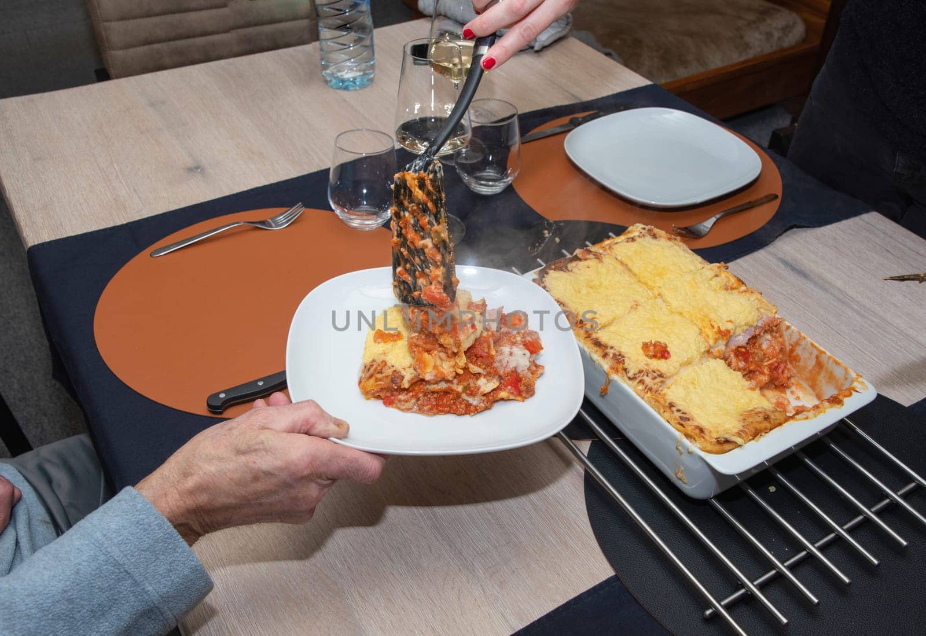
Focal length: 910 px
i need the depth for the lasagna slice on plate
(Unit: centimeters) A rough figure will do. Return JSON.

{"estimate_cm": 84}

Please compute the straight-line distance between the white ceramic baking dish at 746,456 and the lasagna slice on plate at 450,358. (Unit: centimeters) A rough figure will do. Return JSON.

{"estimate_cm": 27}

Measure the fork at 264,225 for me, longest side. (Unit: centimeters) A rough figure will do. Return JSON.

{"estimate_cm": 19}

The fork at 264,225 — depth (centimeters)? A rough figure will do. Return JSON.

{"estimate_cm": 110}

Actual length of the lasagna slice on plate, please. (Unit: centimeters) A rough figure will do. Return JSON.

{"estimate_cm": 17}

